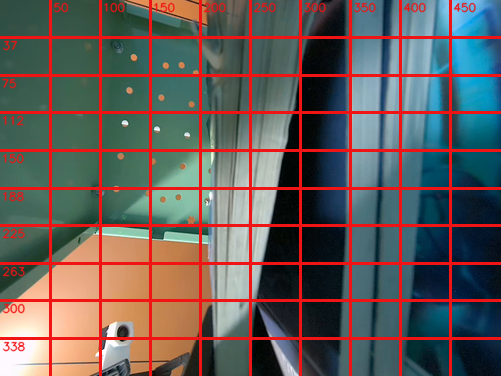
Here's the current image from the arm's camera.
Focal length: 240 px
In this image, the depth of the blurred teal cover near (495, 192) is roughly 6.0 cm.
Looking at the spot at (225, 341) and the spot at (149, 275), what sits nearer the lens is the spot at (225, 341).
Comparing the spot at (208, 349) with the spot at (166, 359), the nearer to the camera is the spot at (208, 349).
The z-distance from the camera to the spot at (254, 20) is 5.7 cm.
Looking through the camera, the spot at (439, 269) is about 7.0 cm away.
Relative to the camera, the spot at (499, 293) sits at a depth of 5.8 cm.
